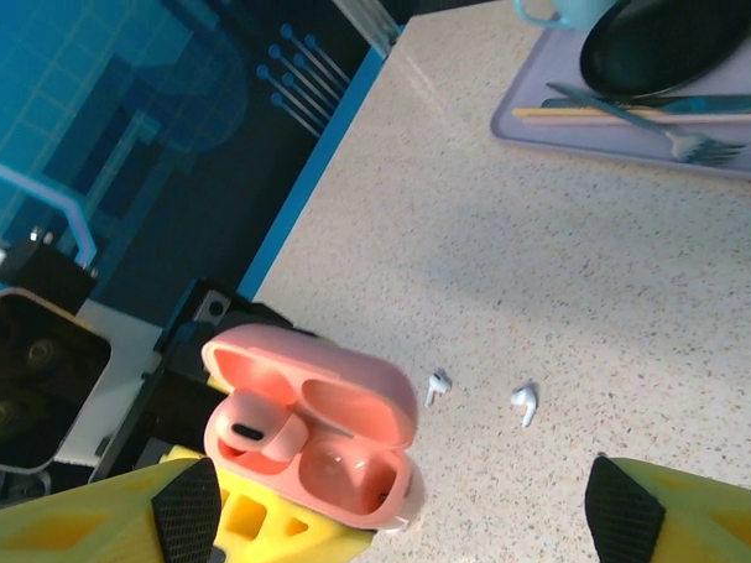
**Question:** Distance, please: fingertips to the pink earbud at <253, 423>.
A: 4.3 centimetres
B: 2.3 centimetres
C: 1.2 centimetres
**Answer:** A

**Question:** Which way must you shift to be aligned with the lid at <347, 390>: left or right?
A: left
B: right
**Answer:** A

**Question:** How far into the scene is the salmon-pink charging case at <316, 420>, counting from the camera?
A: 12.2 centimetres
B: 52.3 centimetres
C: 25.2 centimetres
D: 5.9 centimetres
**Answer:** A

**Question:** Determine the left-right offset of the salmon-pink charging case at <316, 420> from the fingertips.
A: left 2.1 centimetres
B: right 2.1 centimetres
**Answer:** A

